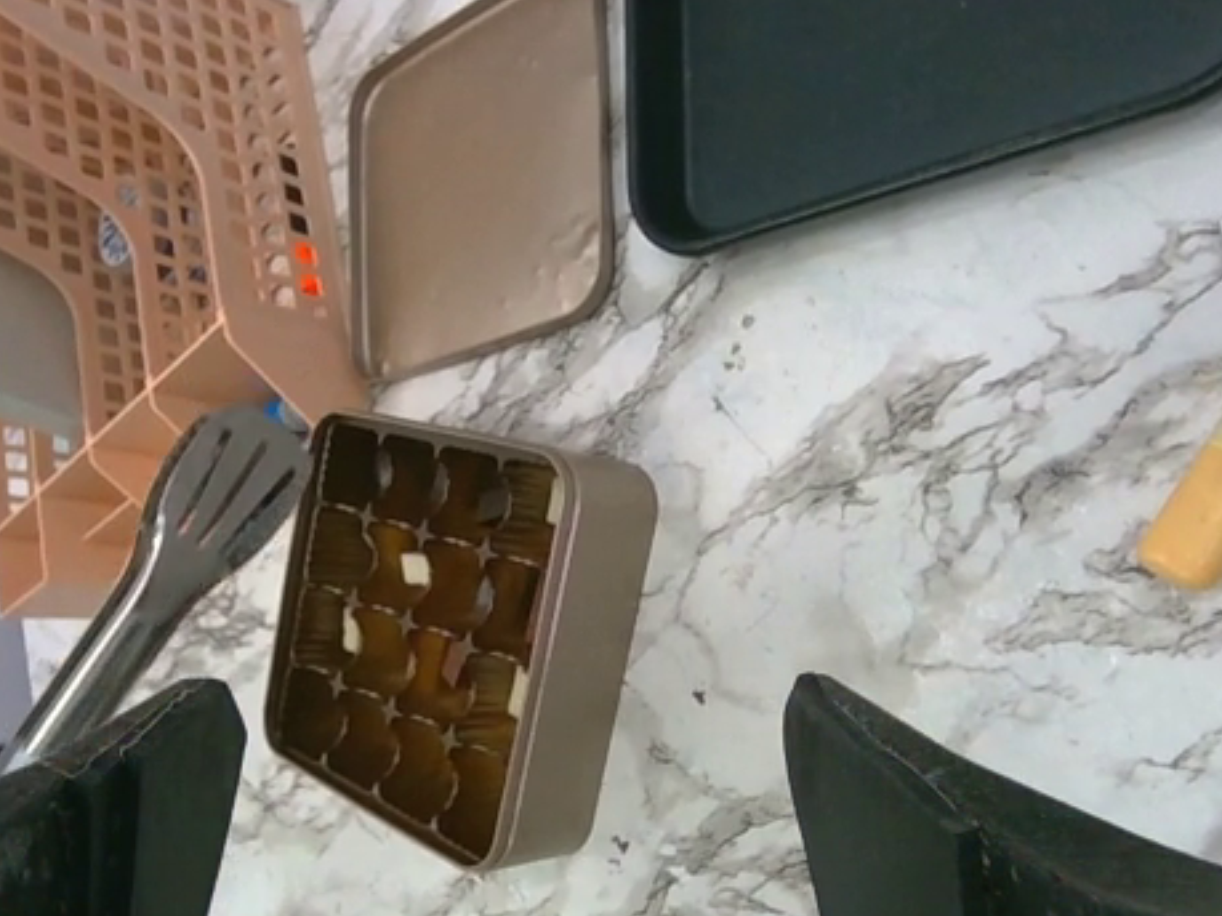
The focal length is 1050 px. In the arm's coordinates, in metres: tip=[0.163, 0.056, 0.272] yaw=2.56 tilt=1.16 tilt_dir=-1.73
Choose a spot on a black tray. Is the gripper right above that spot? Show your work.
Black tray: pixel (821, 67)
Where the gripper would land: (1086, 691)
Offset right in the image ≈ -0.078 m
Offset up in the image ≈ 0.248 m
Image right, in the arm's axes = (cos(yaw), sin(yaw)) = (cos(2.56), sin(2.56)) = (-0.836, 0.549)
Image up, in the arm's axes = (-sin(yaw), cos(yaw)) = (-0.549, -0.836)
Move = offset right · image right + offset up · image up = -0.078 · (-0.836, 0.549) + 0.248 · (-0.549, -0.836) = (-0.071, -0.250) m
New position = tip + move = (0.163, 0.056) + (-0.071, -0.250) = (0.092, -0.194) m
Length of the move = √((-0.071)² + (-0.250)²) = 0.260 m
Lined up (within 0.02 m)? 0.260 ≥ 0.02, so no
